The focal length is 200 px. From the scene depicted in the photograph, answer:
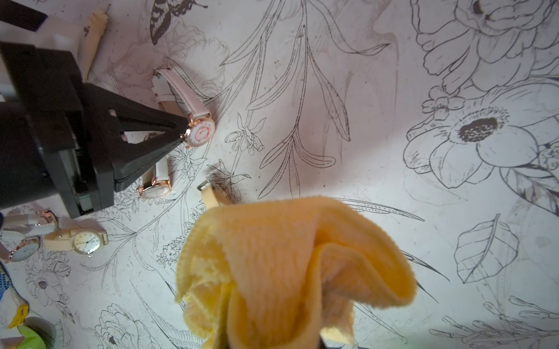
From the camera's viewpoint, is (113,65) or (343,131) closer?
(343,131)

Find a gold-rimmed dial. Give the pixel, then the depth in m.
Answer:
(201, 133), 0.185 m

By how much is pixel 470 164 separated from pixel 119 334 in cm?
48.4

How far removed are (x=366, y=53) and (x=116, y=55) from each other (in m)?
0.25

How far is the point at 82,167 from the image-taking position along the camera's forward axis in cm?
12.5

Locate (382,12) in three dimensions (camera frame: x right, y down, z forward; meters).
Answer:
(0.080, -0.109, 0.145)

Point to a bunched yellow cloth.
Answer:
(287, 256)

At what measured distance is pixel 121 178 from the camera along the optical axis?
0.466ft

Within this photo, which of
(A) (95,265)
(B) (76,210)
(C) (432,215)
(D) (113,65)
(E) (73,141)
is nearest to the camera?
(E) (73,141)

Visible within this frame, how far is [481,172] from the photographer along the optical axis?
148mm

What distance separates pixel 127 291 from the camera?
27.9cm

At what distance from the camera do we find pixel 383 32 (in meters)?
0.15

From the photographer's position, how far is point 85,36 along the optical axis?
21.4 centimetres

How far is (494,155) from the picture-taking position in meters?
0.14

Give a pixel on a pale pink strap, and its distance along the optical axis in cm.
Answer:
[181,87], 18.3 cm

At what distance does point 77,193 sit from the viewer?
0.418 ft

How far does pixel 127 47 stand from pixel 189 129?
12.0 cm

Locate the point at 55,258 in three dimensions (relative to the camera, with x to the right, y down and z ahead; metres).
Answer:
(-0.345, 0.129, 0.308)

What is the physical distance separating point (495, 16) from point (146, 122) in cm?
26.9

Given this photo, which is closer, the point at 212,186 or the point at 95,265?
the point at 212,186
